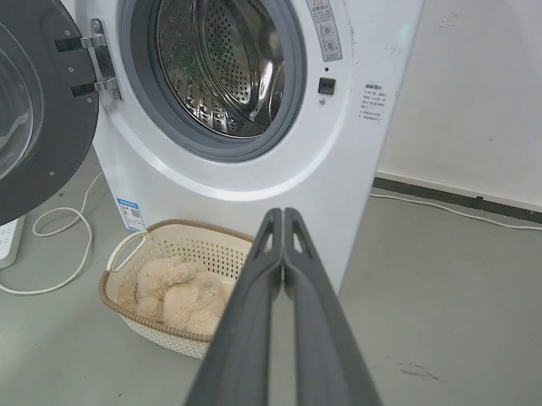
What's the depth to point (441, 185)?
(A) 1.367 metres
(B) 0.927 metres
(B) 0.927 metres

What is the depth value of point (136, 160)?
(A) 0.195 metres
(B) 0.607 metres
(C) 0.344 metres
(D) 0.111 metres
(B) 0.607 metres

What's the camera's distance to point (116, 383)?
(A) 0.300 metres
(B) 0.176 metres
(C) 0.512 metres
(C) 0.512 metres

What's the depth to point (536, 57)?
(A) 0.654 metres
(B) 0.368 metres
(A) 0.654 metres

Tell me how much more distant point (392, 267) is than point (116, 307).
(A) 0.165 metres
(B) 0.286 metres
(B) 0.286 metres

Report the depth value at point (19, 186).
(A) 0.478 metres
(B) 0.324 metres
(A) 0.478 metres

Straight-line distance, point (116, 307) to point (116, 383)?
(A) 0.172 metres
(B) 0.091 metres
(C) 0.048 metres
(A) 0.172 metres

Please give distance of point (536, 57) from point (19, 186).
(A) 4.771 metres
(B) 1.182 metres
(C) 0.588 metres
(D) 2.375 metres
(B) 1.182 metres

